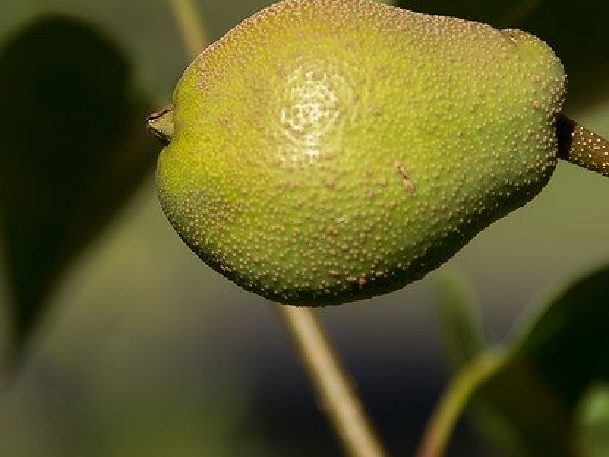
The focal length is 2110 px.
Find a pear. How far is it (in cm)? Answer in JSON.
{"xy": [353, 144], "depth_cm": 22.8}
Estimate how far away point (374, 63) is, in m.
0.230
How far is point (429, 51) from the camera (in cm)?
23.4
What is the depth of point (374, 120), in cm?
22.9
